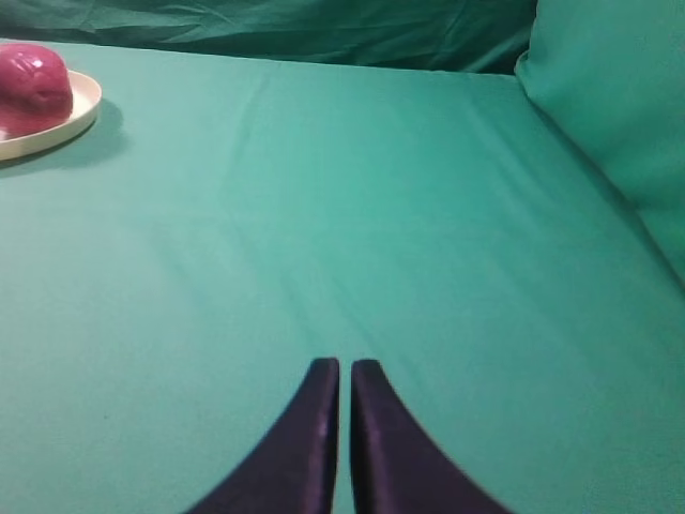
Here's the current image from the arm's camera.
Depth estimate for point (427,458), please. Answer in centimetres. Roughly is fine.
Close to 8 centimetres.
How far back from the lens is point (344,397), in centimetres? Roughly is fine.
Somewhere near 28 centimetres.
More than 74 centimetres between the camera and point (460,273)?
no
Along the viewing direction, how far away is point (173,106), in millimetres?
Estimated at 551 millimetres.
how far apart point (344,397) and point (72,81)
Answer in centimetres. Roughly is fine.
46 centimetres or so.
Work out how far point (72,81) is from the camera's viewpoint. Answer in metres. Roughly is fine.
Roughly 0.55 metres from the viewpoint.
